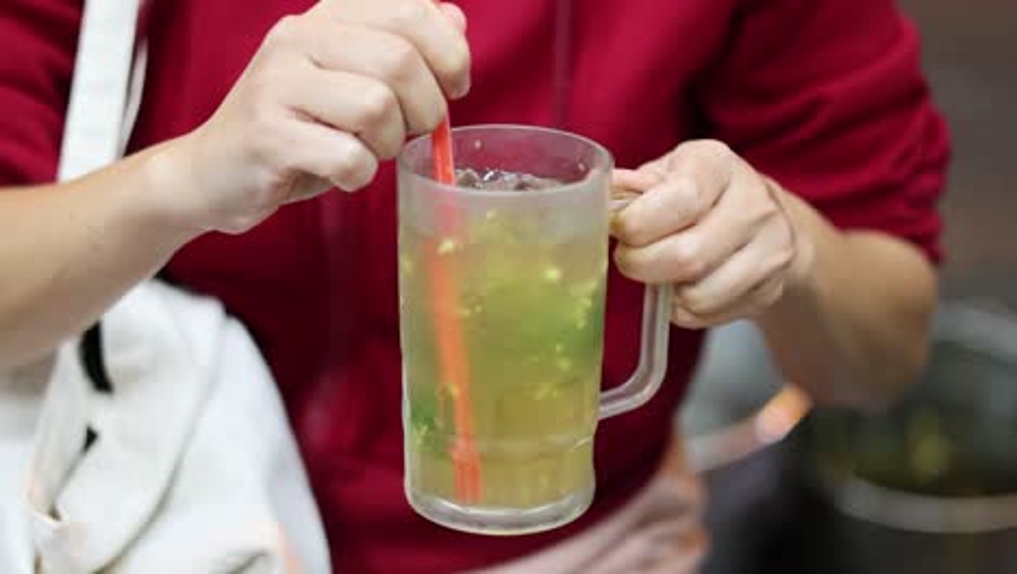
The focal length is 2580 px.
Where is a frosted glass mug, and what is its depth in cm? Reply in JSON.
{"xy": [511, 331], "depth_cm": 96.7}
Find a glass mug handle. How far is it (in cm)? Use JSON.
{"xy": [648, 346], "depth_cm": 104.3}
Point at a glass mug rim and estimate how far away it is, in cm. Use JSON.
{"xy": [496, 194], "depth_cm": 94.2}
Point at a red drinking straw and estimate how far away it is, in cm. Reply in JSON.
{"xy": [450, 329], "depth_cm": 97.1}
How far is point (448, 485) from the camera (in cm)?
101.3
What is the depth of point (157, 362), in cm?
110.8
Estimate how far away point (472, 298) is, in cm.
96.1
